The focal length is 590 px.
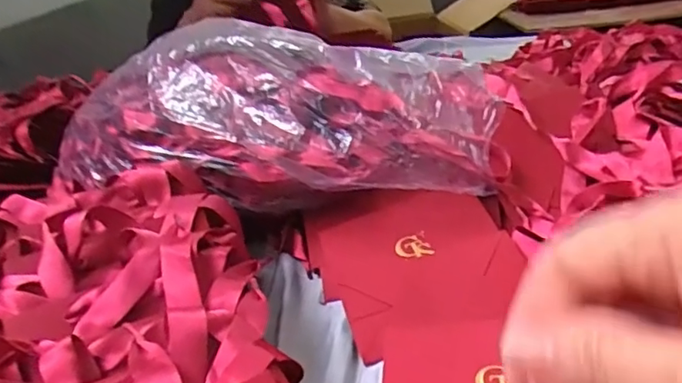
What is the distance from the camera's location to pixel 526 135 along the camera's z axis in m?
0.535

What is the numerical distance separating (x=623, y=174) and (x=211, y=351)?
0.371 m

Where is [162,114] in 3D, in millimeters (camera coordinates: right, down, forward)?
(-155, -67, 517)

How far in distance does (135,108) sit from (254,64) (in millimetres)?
126

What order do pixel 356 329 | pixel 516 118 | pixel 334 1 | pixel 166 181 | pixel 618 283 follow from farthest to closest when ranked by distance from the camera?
1. pixel 334 1
2. pixel 516 118
3. pixel 166 181
4. pixel 356 329
5. pixel 618 283

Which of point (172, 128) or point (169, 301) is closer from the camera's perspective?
point (169, 301)

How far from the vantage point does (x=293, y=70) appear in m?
0.478

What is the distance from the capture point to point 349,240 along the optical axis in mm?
510

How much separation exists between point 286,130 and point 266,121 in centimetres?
2.0

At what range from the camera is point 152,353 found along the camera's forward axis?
325 mm

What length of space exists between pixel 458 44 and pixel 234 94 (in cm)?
82.7

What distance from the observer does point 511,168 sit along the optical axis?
521 mm

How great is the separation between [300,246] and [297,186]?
0.061 metres

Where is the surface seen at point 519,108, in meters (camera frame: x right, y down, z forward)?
(0.163, -0.076, 0.542)

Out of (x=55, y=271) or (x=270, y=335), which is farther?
(x=270, y=335)

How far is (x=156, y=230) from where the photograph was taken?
0.438 metres

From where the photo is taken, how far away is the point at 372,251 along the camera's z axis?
0.493 metres

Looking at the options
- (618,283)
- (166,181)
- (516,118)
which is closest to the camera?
(618,283)

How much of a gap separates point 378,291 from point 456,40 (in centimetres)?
89.5

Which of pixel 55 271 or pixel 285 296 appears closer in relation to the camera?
pixel 55 271

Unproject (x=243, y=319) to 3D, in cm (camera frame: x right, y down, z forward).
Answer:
(-5.7, 7.4, 34.4)

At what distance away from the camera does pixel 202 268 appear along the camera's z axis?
1.254ft

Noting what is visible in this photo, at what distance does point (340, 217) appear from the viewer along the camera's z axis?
1.755ft
